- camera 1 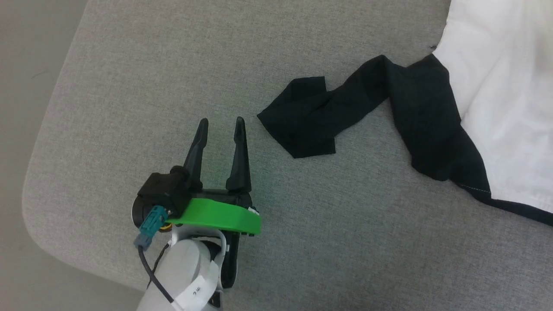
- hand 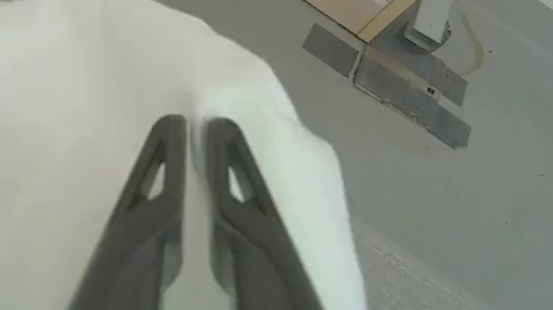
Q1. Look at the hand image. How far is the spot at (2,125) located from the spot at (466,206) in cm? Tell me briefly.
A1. Approximately 70.1 centimetres.

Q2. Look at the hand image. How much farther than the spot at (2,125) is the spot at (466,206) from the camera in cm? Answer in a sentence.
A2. It's 62.3 centimetres farther away.

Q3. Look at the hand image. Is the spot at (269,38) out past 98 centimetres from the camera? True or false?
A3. False

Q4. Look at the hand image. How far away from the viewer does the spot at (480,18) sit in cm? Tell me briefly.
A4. Around 88.1 centimetres.

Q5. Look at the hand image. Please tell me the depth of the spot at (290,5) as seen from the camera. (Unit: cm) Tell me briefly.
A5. Looks like 72.6 centimetres.

